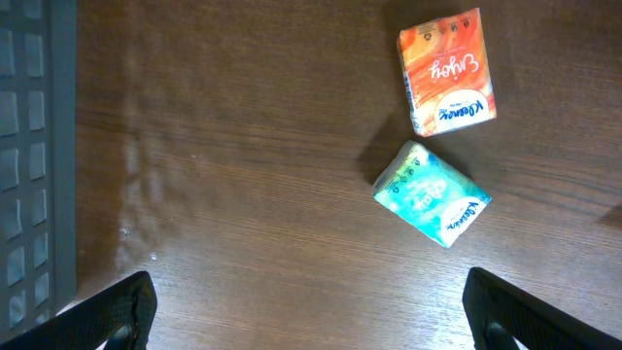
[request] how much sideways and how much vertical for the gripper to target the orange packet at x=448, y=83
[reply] I'd say 94 millimetres right and 35 millimetres up.
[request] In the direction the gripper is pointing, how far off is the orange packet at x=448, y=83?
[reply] Approx. 151 millimetres.
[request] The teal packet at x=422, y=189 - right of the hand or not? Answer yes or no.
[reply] Yes
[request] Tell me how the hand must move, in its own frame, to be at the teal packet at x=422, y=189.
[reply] You'd move 82 millimetres right, 40 millimetres down and 136 millimetres forward.
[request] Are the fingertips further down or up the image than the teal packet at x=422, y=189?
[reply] The fingertips are further down in the image.
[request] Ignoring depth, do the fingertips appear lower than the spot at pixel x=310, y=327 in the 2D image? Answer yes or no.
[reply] No.
